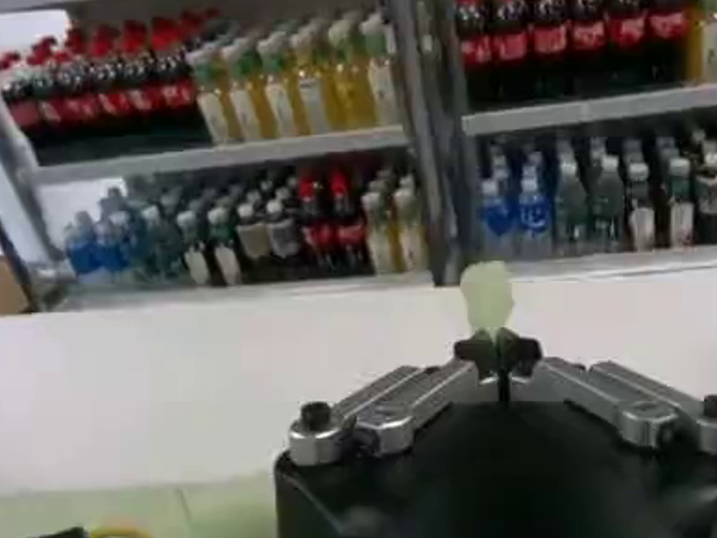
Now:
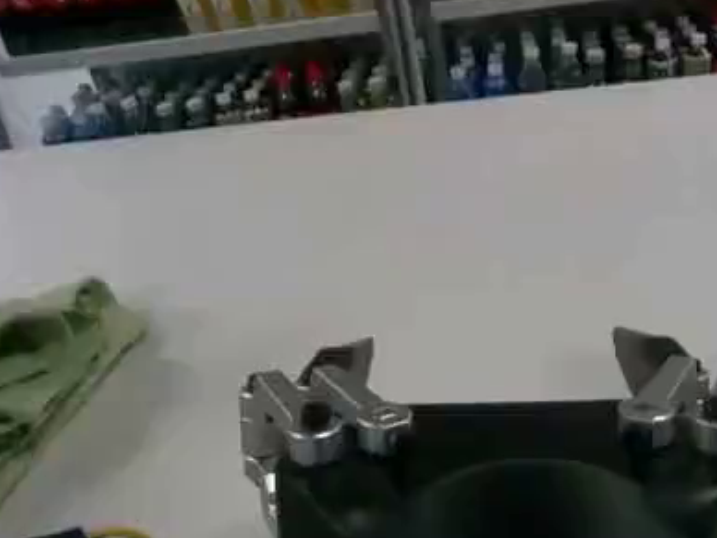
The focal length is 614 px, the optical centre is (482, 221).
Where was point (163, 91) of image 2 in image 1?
[187, 199]
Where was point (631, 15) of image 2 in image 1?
[678, 127]
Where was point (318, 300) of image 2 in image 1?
out of view
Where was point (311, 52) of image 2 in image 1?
[340, 158]
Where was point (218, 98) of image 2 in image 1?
[241, 210]
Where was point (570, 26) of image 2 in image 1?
[610, 136]
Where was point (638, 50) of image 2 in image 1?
[685, 166]
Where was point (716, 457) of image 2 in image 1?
on the gripper
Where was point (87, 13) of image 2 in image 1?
[116, 124]
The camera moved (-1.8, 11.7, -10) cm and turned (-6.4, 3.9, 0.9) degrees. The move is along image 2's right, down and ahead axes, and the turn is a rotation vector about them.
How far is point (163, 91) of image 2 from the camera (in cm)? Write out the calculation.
Same point in image 1: (187, 199)
Lens distortion: small
Corrected for the turn = (187, 199) rotated by (6.4, -3.9, -0.9) degrees = (129, 133)
Disparity in y = 133 - 91 = 42 px
Pixels from centre = 133 - 221 = -88 px
Depth = (focal length * move down - pixels from centre * move ahead) / disparity = (614 * 11.7 - (-88) * (-10)) / 42 = (7183.8 - 880) / 42 = 6303.8 / 42 = 150.1 cm
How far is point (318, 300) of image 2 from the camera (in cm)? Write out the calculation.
Same point in image 1: out of view, so can't triangulate
Depth ~ 38.4 cm
